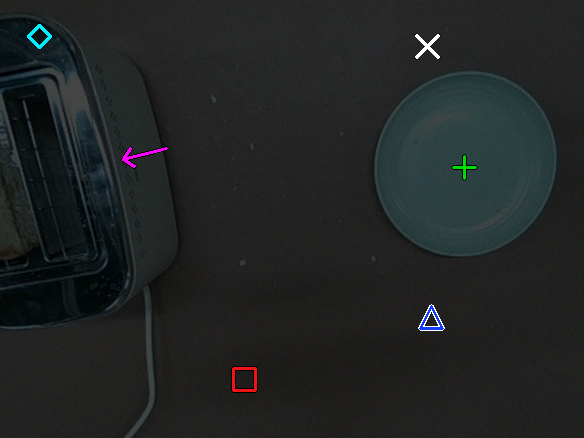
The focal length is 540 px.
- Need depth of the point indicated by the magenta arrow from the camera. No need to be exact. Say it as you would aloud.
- Forty-six centimetres.
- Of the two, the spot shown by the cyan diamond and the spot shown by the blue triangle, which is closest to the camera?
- The spot shown by the cyan diamond.
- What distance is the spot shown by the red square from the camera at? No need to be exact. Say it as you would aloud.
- Sixty-four centimetres.
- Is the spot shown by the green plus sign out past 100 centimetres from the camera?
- No.
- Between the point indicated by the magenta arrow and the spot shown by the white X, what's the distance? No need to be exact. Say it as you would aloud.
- Thirty-four centimetres.
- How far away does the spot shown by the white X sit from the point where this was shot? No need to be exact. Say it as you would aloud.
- Fifty-nine centimetres.
